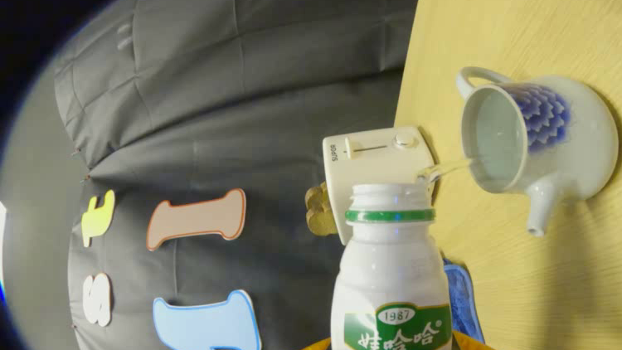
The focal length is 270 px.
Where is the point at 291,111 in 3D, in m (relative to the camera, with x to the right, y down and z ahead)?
(-0.068, -0.217, 0.794)

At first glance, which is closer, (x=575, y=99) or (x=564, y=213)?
(x=575, y=99)

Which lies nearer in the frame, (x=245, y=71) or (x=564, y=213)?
(x=564, y=213)

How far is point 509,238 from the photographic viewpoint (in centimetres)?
20.7

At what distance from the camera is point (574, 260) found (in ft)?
0.361

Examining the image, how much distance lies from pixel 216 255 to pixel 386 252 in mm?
604

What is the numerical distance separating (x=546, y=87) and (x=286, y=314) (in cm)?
57.6

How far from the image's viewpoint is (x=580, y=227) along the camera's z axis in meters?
0.107

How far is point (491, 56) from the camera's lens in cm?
20.2

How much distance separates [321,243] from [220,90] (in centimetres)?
61.4

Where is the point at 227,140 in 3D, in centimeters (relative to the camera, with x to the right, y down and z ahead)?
(-26.8, -13.0, 81.8)

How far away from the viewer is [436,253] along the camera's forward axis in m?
0.094

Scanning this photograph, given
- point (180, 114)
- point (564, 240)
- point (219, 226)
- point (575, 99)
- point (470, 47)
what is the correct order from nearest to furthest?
point (575, 99)
point (564, 240)
point (470, 47)
point (219, 226)
point (180, 114)

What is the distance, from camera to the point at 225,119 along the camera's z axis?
0.824 meters

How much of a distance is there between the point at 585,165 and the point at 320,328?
53.5cm

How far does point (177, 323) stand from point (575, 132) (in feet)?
2.528

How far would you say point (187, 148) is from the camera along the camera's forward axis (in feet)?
2.790

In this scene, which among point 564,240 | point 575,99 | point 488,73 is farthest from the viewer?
point 488,73

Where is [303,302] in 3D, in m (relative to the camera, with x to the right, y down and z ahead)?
(-0.028, 0.289, 0.497)

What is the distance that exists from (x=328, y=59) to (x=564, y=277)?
2.505ft

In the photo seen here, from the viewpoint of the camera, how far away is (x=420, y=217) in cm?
9.2

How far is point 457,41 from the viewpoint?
272 millimetres
